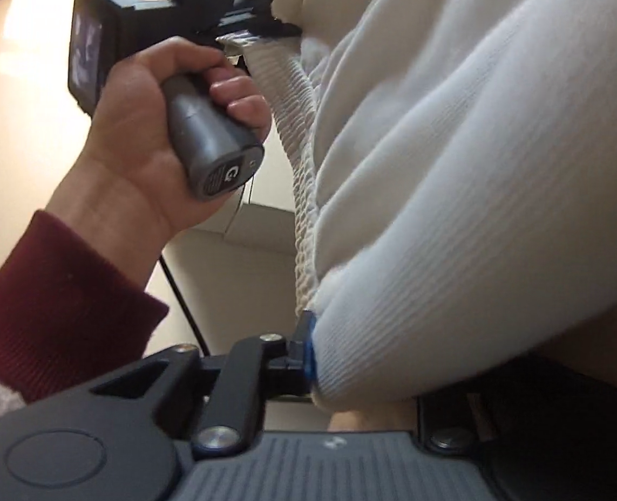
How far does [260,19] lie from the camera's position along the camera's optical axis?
10.09 inches

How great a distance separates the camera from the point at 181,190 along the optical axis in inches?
8.08

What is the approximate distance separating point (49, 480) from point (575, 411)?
0.282 ft

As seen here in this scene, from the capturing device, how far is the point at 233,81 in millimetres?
216

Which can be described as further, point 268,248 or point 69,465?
point 268,248

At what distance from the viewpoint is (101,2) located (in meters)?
0.186

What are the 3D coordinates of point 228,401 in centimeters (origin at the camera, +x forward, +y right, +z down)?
(7.1, -1.5, 2.8)

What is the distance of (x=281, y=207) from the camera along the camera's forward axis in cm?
102.0

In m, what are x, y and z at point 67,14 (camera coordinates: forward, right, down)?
(1.306, -1.094, -1.012)

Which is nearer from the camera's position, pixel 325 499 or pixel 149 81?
pixel 325 499

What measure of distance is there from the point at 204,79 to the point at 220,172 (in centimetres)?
6.9

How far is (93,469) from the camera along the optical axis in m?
0.047

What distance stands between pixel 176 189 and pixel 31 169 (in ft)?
3.974

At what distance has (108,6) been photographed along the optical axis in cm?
18.3

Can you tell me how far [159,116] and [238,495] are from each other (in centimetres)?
20.0

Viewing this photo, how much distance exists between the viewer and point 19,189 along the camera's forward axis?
101.3 cm

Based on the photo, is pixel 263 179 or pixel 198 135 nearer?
pixel 198 135
